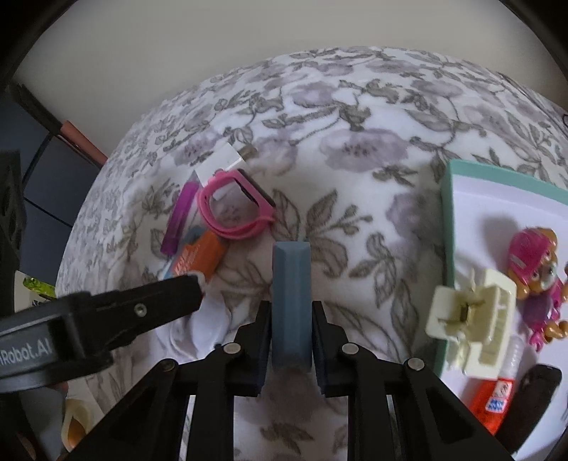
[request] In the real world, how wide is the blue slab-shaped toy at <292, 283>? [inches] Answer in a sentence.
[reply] The real-world width of the blue slab-shaped toy at <292, 283> is close to 0.7 in.
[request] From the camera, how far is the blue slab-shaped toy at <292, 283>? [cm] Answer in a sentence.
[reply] The blue slab-shaped toy at <292, 283> appears at a camera distance of 10.3 cm.
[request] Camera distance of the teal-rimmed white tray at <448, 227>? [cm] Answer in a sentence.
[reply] The z-distance from the camera to the teal-rimmed white tray at <448, 227> is 9.8 cm.
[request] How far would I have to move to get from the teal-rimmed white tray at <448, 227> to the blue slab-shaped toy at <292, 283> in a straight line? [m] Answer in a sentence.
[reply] From the teal-rimmed white tray at <448, 227> to the blue slab-shaped toy at <292, 283> it is 0.093 m.
